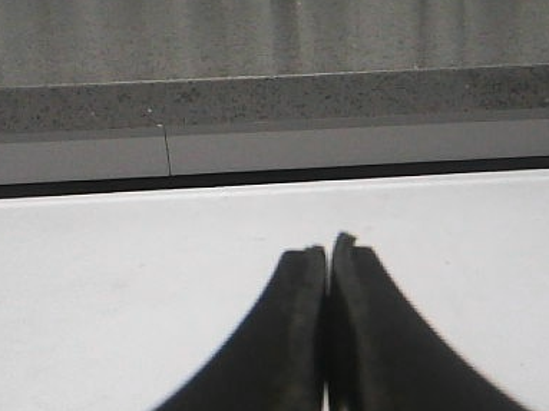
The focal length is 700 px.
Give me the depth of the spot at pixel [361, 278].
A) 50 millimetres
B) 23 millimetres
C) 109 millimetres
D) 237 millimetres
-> C)
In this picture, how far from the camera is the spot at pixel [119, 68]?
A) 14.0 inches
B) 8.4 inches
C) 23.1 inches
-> C)
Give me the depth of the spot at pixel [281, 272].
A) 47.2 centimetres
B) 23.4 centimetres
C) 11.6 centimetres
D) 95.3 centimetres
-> C)
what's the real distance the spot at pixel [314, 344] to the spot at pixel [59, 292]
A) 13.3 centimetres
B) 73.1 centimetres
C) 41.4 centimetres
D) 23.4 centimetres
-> C)
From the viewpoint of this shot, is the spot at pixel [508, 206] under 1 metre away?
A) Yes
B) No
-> A)
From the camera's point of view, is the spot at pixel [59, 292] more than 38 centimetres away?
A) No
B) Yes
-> B)
